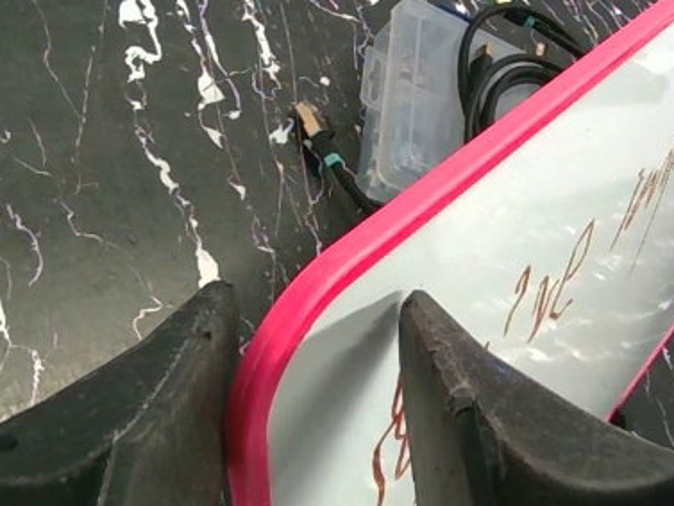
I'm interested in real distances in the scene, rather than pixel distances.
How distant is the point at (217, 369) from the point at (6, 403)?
~9.8 in
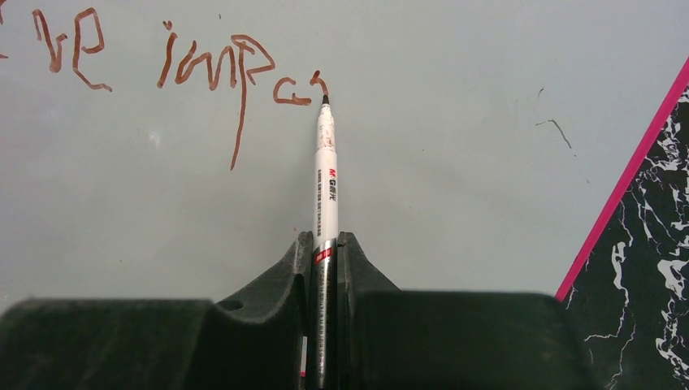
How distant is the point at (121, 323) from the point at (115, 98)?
~7.5 in
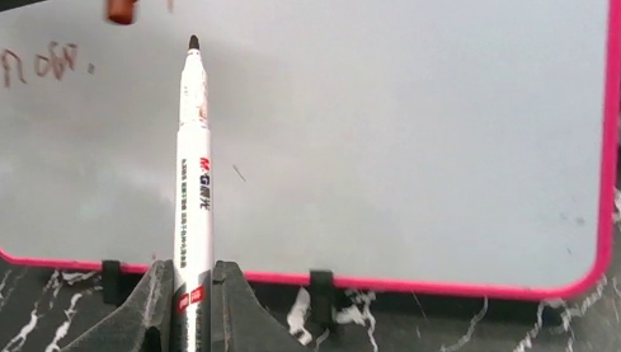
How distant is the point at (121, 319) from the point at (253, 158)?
~8.8 in
